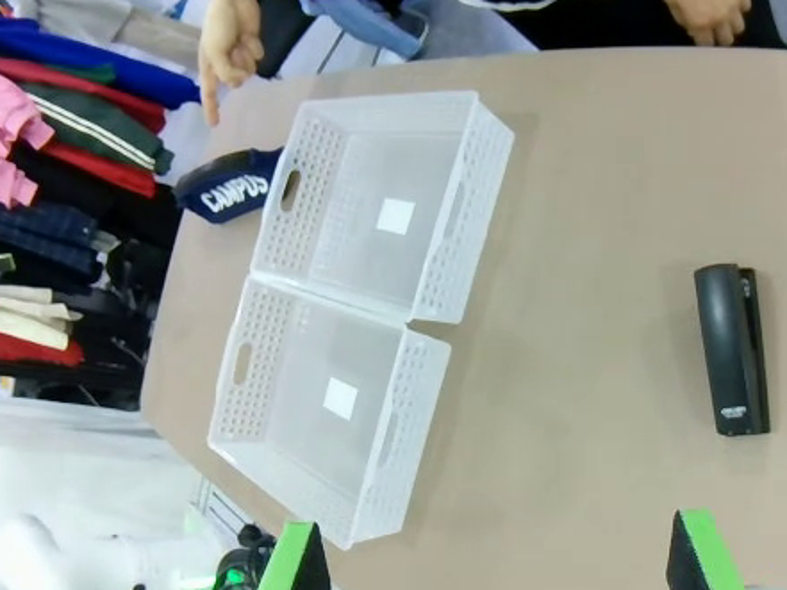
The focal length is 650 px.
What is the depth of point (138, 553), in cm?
92.3
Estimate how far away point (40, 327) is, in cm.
169.8
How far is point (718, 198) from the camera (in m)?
0.470
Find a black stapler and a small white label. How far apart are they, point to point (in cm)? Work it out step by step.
Black stapler: pixel (727, 286), depth ~ 40.5 cm
Small white label: pixel (398, 211), depth ~ 68.6 cm
Difference in the image plane ~ 27.5 cm
Depth difference = 68.6 - 40.5 = 28.1 cm
Total distance = sqrt(difference in the image plane**2 + depth difference**2) = sqrt(27.5**2 + 28.1**2) = 39.3 cm
